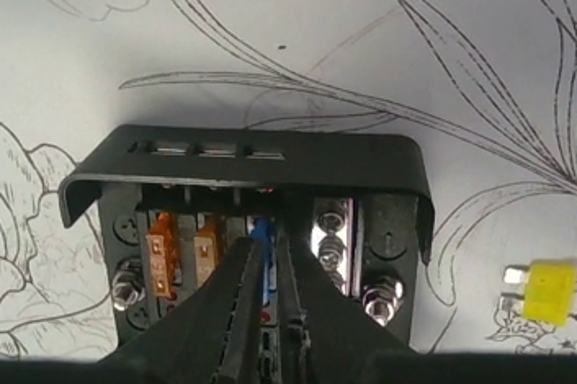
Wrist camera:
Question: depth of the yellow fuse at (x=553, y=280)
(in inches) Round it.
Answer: About 7 inches.

